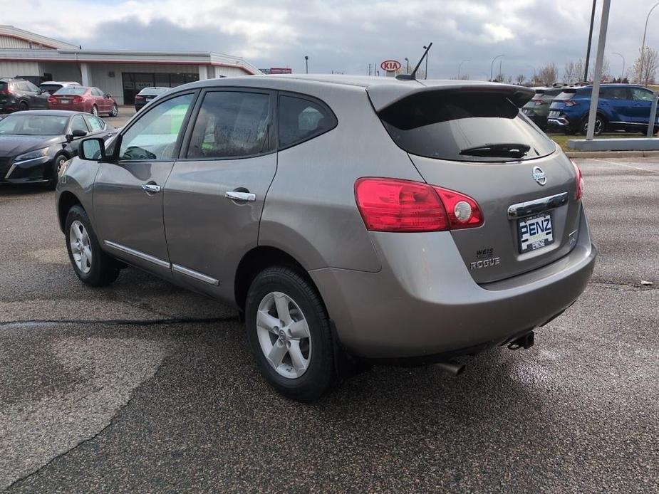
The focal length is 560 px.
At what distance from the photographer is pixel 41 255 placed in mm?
5898

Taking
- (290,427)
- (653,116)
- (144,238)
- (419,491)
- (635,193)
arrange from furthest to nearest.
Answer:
(653,116) > (635,193) > (144,238) > (290,427) > (419,491)

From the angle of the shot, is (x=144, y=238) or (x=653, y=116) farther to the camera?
(x=653, y=116)

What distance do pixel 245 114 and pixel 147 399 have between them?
171cm

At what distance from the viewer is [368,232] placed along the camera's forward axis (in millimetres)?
2471

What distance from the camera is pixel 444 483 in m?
2.42

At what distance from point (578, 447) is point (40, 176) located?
377 inches

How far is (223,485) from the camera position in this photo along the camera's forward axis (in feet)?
7.85

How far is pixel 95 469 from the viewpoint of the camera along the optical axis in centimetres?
249

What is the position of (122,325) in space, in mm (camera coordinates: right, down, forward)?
(-1499, 569, 4078)

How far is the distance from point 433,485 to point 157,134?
9.65 ft

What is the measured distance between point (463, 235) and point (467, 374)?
3.97 ft

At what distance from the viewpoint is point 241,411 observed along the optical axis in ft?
9.68

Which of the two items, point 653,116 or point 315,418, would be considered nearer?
point 315,418

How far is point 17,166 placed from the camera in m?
9.44

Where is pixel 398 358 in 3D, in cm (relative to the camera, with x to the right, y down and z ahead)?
(32, 51, 260)

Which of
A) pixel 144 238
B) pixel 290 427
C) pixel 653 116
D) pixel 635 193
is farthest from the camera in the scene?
pixel 653 116

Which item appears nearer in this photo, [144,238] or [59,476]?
[59,476]

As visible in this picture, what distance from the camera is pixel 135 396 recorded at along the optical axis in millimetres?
3092

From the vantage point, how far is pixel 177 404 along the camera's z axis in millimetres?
3010

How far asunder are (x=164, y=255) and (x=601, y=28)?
45.7 ft

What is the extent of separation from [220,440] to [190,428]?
0.64 ft

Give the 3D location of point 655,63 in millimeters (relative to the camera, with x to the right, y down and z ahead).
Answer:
(40489, -22814, 70125)
